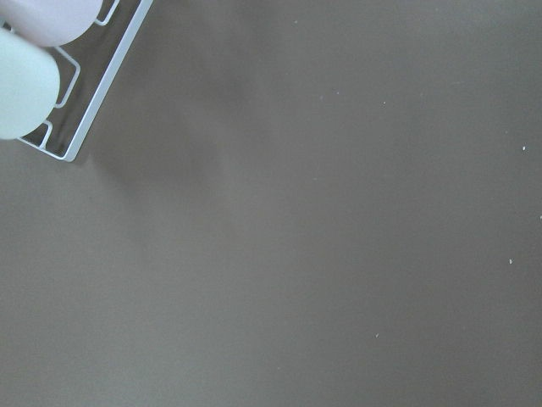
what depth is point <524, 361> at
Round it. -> 13 in.
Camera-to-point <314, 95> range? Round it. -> 14 in.
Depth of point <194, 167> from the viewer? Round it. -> 14 in.
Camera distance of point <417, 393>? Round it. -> 13 in.
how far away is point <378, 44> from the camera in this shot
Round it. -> 14 in.
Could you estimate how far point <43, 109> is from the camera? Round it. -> 11 in.
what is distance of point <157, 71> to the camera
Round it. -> 14 in.
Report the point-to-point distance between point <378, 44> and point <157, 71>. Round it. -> 8 in.
